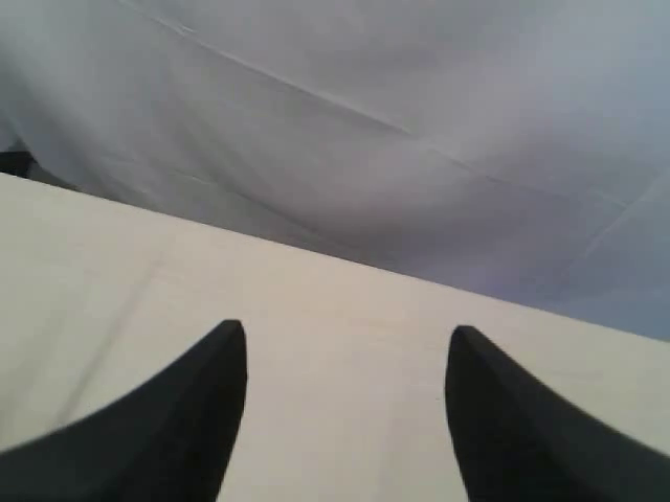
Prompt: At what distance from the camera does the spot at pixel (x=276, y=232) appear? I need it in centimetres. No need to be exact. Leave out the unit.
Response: 70

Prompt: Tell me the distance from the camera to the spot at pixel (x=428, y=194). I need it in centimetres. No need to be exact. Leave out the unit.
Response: 54

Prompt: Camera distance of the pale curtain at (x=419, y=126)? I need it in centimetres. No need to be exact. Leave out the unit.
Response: 49

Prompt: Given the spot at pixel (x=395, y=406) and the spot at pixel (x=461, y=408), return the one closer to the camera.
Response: spot at pixel (x=461, y=408)

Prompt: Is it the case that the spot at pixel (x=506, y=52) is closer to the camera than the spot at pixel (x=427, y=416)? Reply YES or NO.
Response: NO

